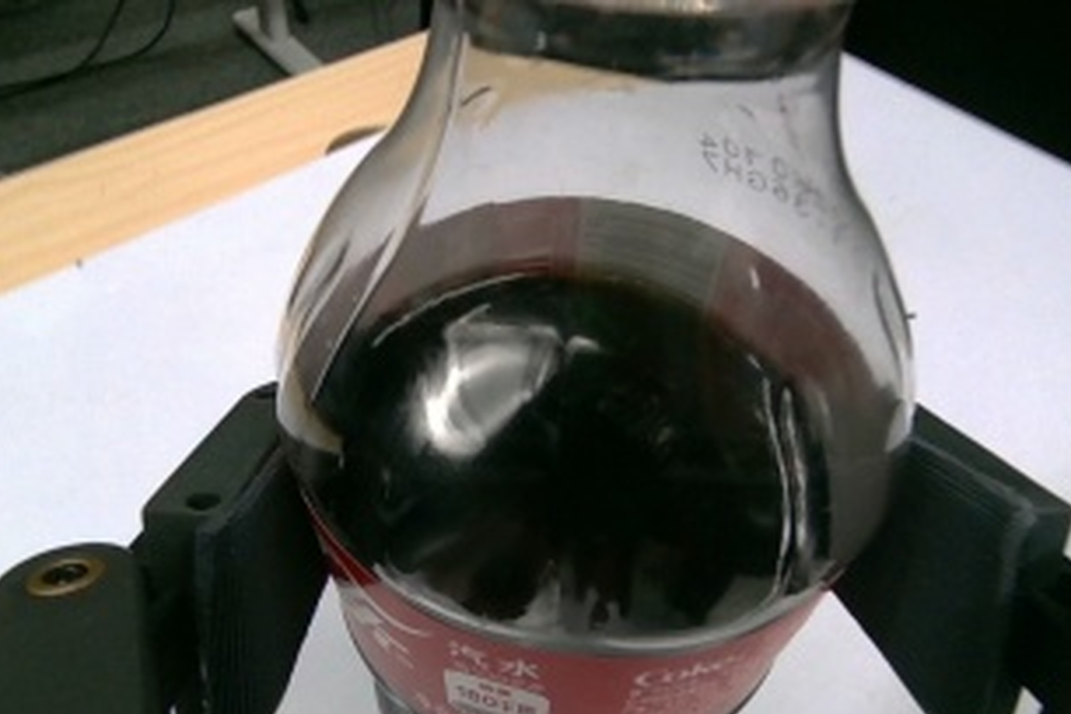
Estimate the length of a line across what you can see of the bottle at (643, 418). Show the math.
Physical size ≈ 6.5 cm
Edge pixels: (281, 418), (908, 418)
Size in pixels = 908 - 281 = 627 px
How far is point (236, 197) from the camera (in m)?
0.305
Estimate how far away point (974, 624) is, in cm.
7.9
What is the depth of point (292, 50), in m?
1.488
